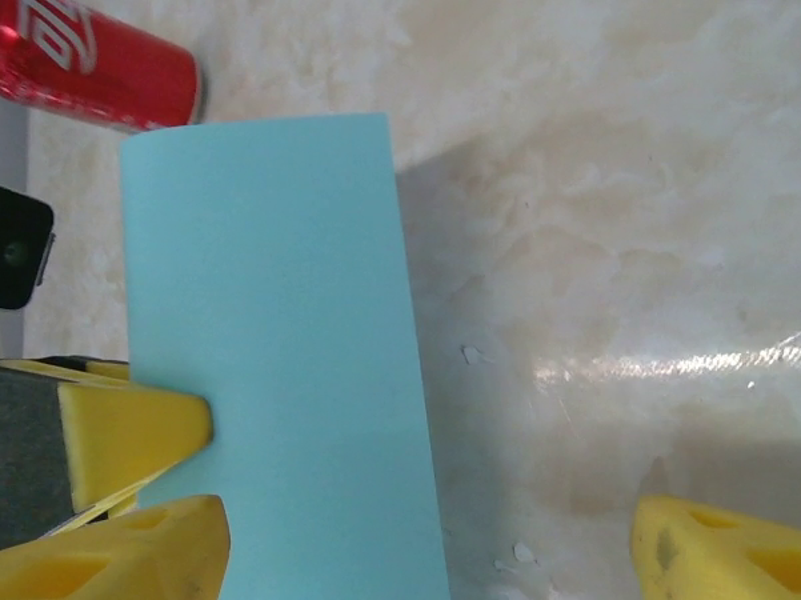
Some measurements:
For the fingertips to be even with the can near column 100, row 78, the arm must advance 26.7 cm.
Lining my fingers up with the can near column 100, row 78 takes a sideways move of 19.0 cm left.
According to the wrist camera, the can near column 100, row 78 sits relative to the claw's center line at 7.0 cm up.
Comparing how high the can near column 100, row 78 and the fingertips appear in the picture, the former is higher.
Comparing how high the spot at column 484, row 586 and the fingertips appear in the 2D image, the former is lower.
